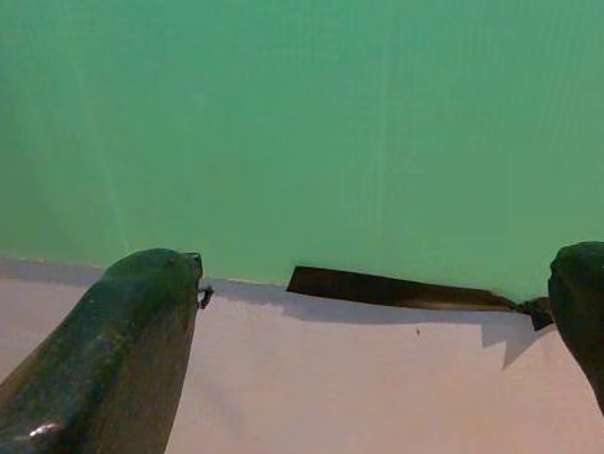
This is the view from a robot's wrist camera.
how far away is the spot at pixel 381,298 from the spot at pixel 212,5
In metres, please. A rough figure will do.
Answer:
~0.14 m
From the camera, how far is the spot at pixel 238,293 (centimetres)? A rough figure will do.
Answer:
~26 cm
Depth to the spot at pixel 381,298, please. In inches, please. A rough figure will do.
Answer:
~9 in
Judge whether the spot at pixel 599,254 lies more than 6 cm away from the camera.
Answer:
yes
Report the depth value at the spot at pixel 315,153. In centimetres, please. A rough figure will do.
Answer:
~21 cm
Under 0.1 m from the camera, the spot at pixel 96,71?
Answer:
no
